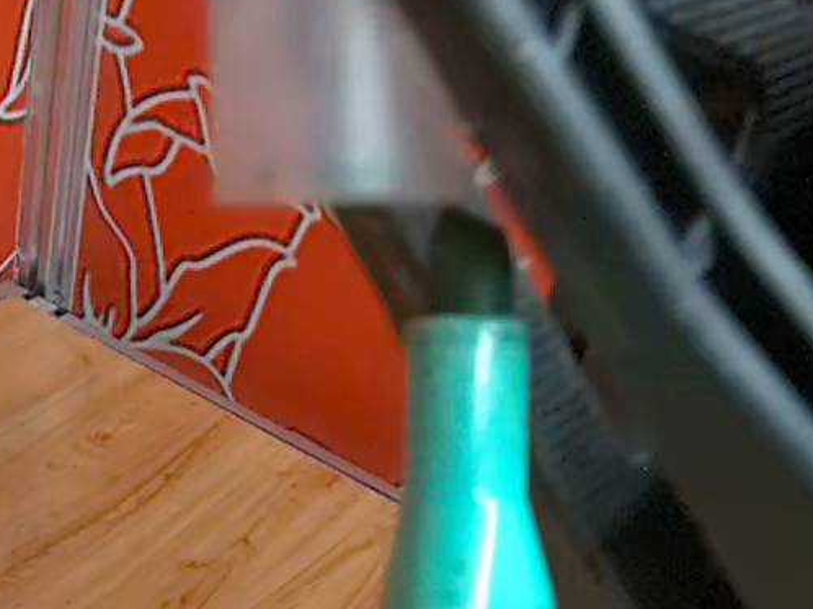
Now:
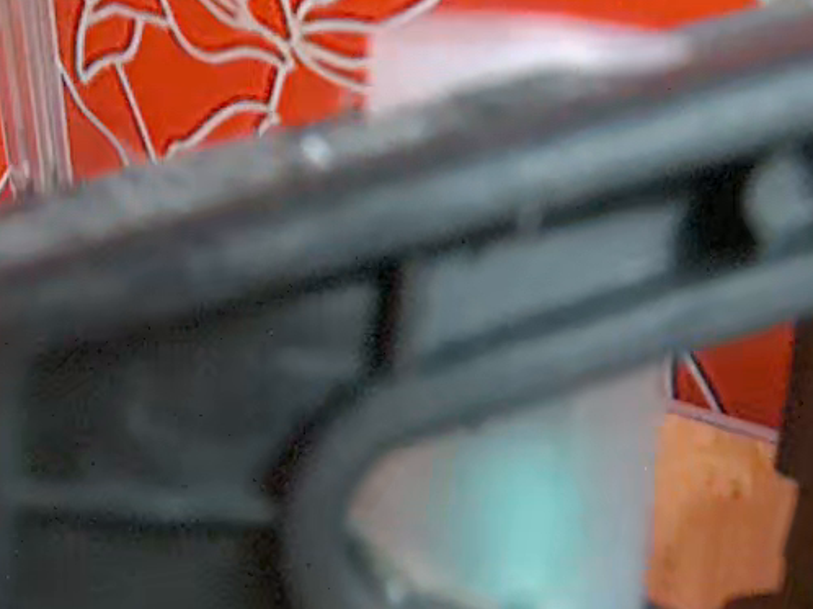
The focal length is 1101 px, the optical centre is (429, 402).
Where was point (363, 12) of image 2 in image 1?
hidden
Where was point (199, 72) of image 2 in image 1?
[225, 204]
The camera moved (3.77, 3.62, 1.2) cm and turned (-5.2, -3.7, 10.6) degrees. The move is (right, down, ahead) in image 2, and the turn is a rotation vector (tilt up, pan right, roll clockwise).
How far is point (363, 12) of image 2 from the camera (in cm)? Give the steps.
Match in image 1: hidden, so can't triangulate
Depth ≈ 71.9 cm
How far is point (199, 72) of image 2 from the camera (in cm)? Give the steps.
Match in image 1: (225, 204)
Lens distortion: small, but non-square pixels can throw off triangulation
Depth ≈ 78.9 cm
